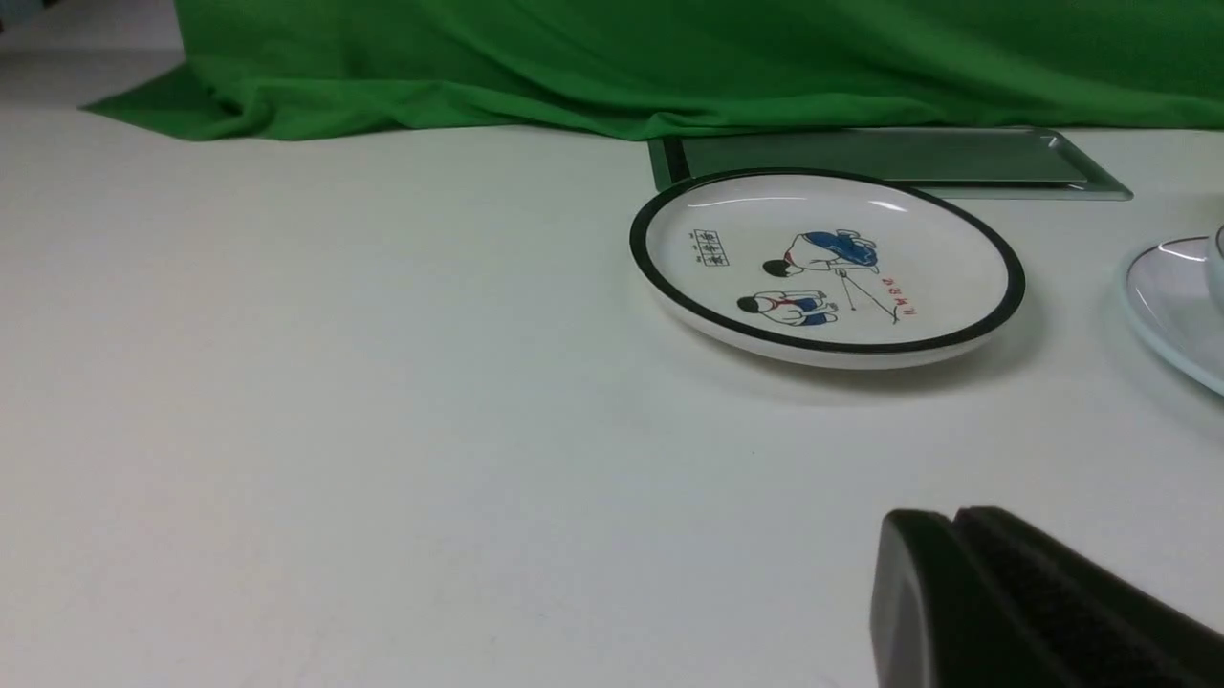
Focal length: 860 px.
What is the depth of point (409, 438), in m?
0.342
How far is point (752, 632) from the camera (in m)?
0.271
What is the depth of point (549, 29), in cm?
59.2
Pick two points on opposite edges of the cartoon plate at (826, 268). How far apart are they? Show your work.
Physical size ≈ 18.4 cm
Opposite edges: (630, 243), (1023, 295)
Size in pixels = sqrt((1023 - 630)^2 + (295 - 243)^2) = 396 px
